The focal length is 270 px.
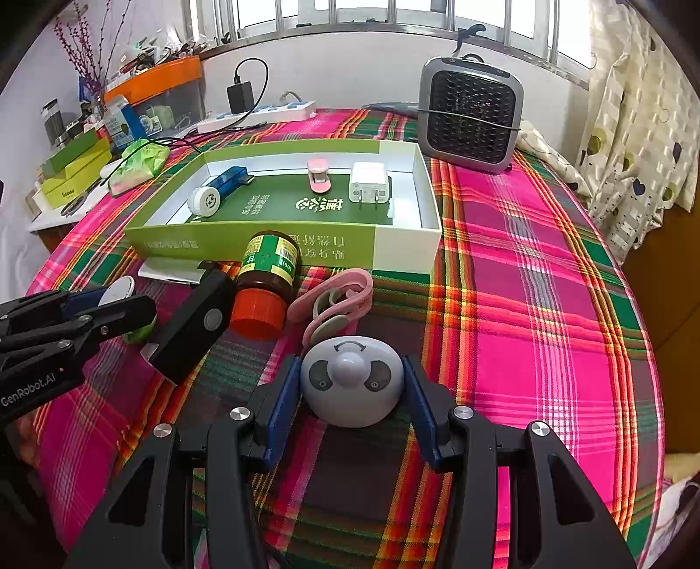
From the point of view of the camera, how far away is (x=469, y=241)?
0.610ft

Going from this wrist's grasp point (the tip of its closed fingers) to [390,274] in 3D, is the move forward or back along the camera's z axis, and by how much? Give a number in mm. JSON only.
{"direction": "forward", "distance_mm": 37}

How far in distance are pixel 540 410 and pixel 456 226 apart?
14.9 centimetres

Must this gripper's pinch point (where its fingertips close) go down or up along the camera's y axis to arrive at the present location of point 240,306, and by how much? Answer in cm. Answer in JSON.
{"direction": "up", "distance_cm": 3.0}

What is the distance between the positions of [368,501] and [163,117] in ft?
2.658

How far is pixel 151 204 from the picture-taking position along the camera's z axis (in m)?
0.187

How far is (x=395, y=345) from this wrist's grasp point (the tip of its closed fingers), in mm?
26

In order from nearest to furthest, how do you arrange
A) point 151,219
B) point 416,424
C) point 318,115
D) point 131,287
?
point 416,424 → point 131,287 → point 151,219 → point 318,115

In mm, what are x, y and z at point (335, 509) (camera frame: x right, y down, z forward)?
(-5, 90, 86)

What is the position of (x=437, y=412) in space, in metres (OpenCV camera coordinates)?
(0.029, 0.038, 0.078)

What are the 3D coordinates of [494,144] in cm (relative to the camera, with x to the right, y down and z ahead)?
(16.0, -16.4, 23.0)

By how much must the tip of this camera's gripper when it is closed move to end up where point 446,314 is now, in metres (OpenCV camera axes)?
(0.055, -0.025, 0.017)

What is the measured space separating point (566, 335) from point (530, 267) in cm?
6.0

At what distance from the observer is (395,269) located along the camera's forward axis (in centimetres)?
16.5

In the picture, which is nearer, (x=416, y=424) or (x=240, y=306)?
(x=416, y=424)

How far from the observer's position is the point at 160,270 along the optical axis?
16.6cm

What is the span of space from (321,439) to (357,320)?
66mm

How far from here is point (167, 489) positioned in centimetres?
4.2

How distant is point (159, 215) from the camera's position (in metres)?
0.202

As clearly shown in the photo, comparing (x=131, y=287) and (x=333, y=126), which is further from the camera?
(x=333, y=126)

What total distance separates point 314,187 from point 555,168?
439 mm

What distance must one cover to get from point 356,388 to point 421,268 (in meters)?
0.090

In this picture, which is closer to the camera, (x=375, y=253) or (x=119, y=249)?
(x=375, y=253)

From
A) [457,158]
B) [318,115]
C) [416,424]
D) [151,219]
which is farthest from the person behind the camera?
[318,115]

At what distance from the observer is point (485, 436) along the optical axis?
0.210 ft

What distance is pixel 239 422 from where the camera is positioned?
0.071 m

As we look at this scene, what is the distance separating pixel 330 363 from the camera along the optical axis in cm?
10.8
